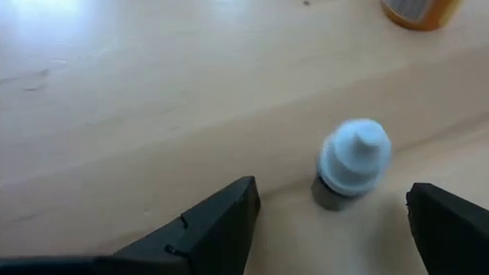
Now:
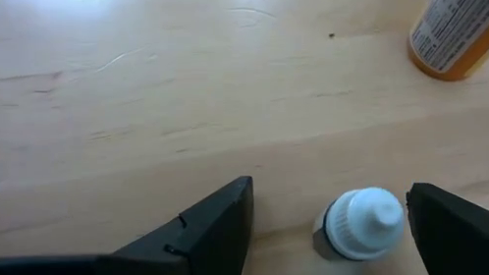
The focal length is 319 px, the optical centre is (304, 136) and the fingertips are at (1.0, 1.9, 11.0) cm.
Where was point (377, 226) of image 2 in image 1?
[363, 148]
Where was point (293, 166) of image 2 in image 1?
[285, 129]
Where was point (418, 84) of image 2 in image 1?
[396, 38]
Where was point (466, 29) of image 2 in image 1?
out of view
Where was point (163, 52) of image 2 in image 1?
[143, 39]
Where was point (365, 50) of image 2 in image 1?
[341, 12]
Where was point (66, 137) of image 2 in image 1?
[61, 128]
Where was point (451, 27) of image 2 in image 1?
out of view
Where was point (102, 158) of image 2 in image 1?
[98, 143]
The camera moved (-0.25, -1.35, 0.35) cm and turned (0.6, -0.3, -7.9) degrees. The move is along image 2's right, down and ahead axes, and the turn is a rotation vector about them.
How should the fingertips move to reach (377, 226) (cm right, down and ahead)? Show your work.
Match in image 1: (363, 148)
Lens distortion: small
With the camera's turn undone = (363, 148) rotated by (-0.6, 0.3, 7.9) degrees = (362, 159)
Shift in y = 159 - 226 = -67 px
Pixels from centre = 159 - 136 = 23 px
Depth = (focal length * move down - pixels from centre * move ahead) / shift = (319 * (-1.35) - 23 * 0.35) / (-67) = (-430.65 - 8.05) / (-67) = -438.7 / (-67) = 6.5 cm
Right of the camera = (x - centre x) * depth / focal length = (377 - 304) * 6.5 / 319 = 1.5 cm
Down from the camera = (y - centre y) * depth / focal length = (226 - 136) * 6.5 / 319 = 1.8 cm
Offset = (right, down, depth) - fingertips = (1.5, 1.8, 6.5) - (1.0, 1.9, 11.0) = (0.5, -0.1, -4.5) cm
Between the fingers? maybe
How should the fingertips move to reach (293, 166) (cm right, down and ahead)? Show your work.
Match in image 1: (285, 129)
Lens distortion: small
With the camera's turn undone = (285, 129) rotated by (-0.6, 0.3, 7.9) degrees = (288, 130)
Shift in y = 130 - 166 = -36 px
Pixels from centre = 130 - 136 = -6 px
Depth = (focal length * move down - pixels from centre * move ahead) / shift = (319 * (-1.35) - (-6) * 0.35) / (-36) = (-430.65 - (-2.1)) / (-36) = -428.55 / (-36) = 11.9 cm
Right of the camera = (x - centre x) * depth / focal length = (293 - 304) * 11.9 / 319 = -0.4 cm
Down from the camera = (y - centre y) * depth / focal length = (166 - 136) * 11.9 / 319 = 1.1 cm
Offset = (right, down, depth) - fingertips = (-0.4, 1.1, 11.9) - (1.0, 1.9, 11.0) = (-1.4, -0.8, 0.9) cm
Between the fingers? maybe
